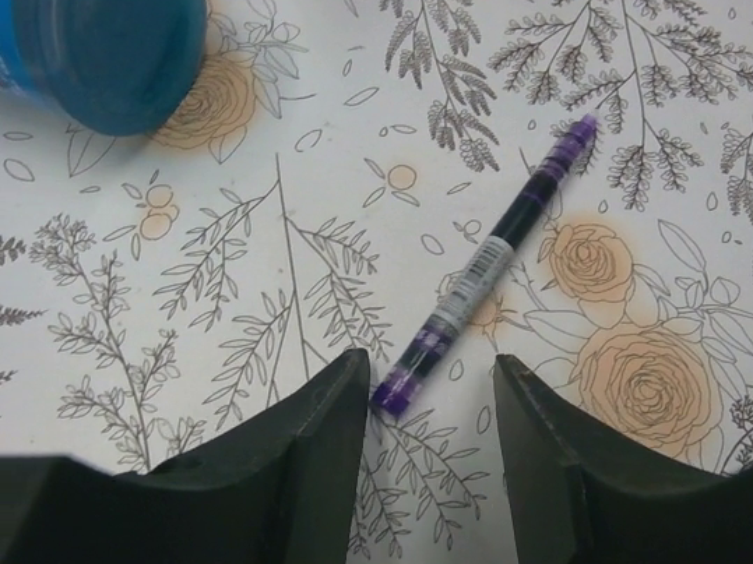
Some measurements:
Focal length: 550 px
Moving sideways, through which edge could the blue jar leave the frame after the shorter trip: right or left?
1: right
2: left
2: left

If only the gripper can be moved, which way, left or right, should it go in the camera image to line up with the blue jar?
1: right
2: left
2: left

